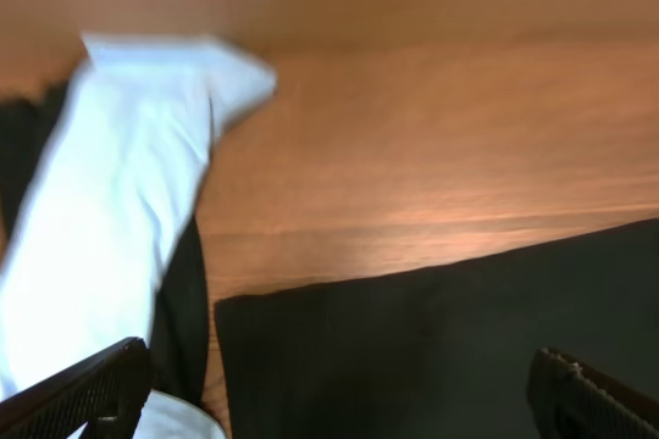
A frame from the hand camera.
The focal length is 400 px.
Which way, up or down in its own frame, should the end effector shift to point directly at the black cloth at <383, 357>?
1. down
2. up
1
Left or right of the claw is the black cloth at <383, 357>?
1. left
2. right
2
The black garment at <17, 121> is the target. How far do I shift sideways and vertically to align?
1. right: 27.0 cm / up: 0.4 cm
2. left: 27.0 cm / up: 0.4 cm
2
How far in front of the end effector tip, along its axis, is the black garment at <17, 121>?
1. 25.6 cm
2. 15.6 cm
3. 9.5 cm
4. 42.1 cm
1
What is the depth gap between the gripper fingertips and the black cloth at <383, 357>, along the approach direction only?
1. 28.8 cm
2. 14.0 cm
2
